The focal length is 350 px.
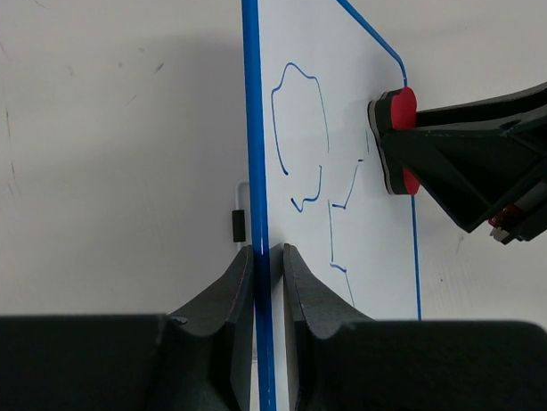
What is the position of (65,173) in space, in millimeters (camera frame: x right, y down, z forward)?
(-158, -24, 265)

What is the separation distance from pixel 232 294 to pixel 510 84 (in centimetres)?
39.1

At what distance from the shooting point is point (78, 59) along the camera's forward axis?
0.27m

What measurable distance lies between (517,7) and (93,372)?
1.538 feet

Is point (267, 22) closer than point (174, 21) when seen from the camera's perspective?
Yes

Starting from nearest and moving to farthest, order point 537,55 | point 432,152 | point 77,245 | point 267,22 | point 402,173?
point 267,22
point 432,152
point 402,173
point 77,245
point 537,55

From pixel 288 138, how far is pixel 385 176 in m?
0.12

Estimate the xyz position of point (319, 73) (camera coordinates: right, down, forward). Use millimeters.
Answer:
(25, -71, 189)

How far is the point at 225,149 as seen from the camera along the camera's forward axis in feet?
0.95

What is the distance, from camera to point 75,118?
0.27 meters

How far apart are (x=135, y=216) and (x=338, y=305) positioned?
0.23 meters

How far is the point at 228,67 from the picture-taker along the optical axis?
0.957ft

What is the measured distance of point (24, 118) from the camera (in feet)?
0.85

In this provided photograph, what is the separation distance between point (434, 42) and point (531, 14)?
11.9 cm

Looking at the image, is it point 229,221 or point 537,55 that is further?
point 537,55

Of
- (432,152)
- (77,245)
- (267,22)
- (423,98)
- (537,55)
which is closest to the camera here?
(267,22)

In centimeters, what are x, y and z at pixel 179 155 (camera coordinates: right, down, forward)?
(-7.6, -4.0, 28.3)

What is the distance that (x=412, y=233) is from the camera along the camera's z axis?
0.988ft

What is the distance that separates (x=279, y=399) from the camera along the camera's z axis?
0.14 metres

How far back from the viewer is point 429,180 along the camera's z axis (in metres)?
0.22

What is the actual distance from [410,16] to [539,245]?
10.60 inches

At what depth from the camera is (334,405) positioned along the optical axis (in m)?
0.05

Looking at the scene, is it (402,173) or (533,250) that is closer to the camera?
(402,173)
